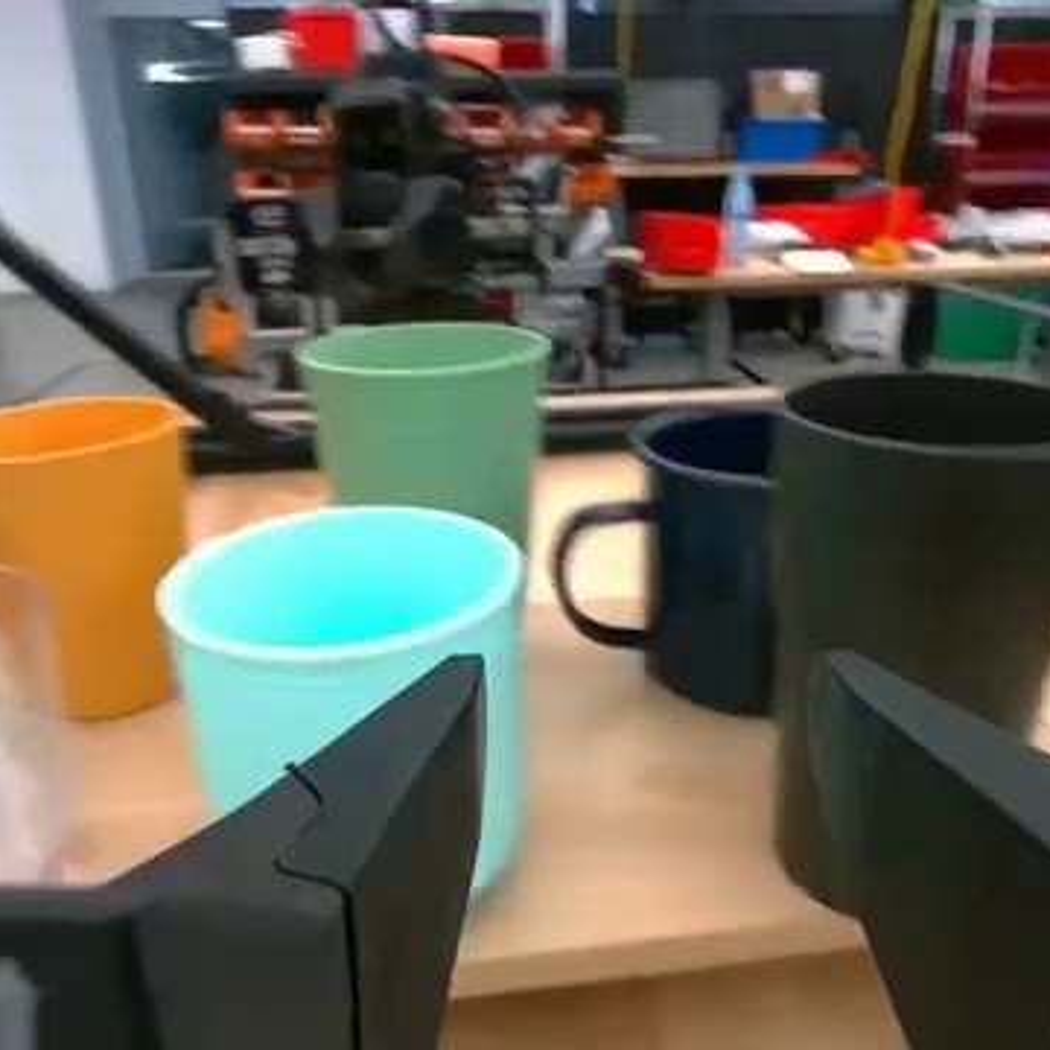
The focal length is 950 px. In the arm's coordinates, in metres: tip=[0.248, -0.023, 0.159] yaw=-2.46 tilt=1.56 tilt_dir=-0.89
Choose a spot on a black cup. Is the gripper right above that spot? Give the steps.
Black cup: pixel (934, 584)
Spot straight below the gripper: below the image
Offset right in the image ≈ 0.069 m
Offset up in the image ≈ 0.085 m
Image right, in the arm's axes = (cos(yaw), sin(yaw)) = (cos(-2.46), sin(-2.46)) = (-0.777, -0.630)
Image up, in the arm's axes = (-sin(yaw), cos(yaw)) = (0.630, -0.777)
Move = offset right × image right + offset up × image up = 0.069 × (-0.777, -0.630) + 0.085 × (0.630, -0.777) = (0.000, -0.110) m
Target = tip + move = (0.248, -0.023) + (0.000, -0.110) = (0.248, -0.133) m
Length of the move = √(0.000² + (-0.110)²) = 0.110 m
Lined up (within 0.02 m)? 0.110 ≥ 0.02, so no
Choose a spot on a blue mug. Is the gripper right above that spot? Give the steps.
Blue mug: pixel (348, 672)
Spot straight below the gripper: below the image
Offset right in the image ≈ -0.054 m
Offset up in the image ≈ 0.075 m
Image right, in the arm's axes = (cos(yaw), sin(yaw)) = (cos(-2.46), sin(-2.46)) = (-0.777, -0.630)
Image up, in the arm's axes = (-sin(yaw), cos(yaw)) = (0.630, -0.777)
Move = offset right × image right + offset up × image up = -0.054 × (-0.777, -0.630) + 0.075 × (0.630, -0.777) = (0.089, -0.024) m
Target = tip + move = (0.248, -0.023) + (0.089, -0.024) = (0.337, -0.047) m
Length of the move = √(0.089² + (-0.024)²) = 0.092 m
Lined up (within 0.02 m)? 0.092 ≥ 0.02, so no
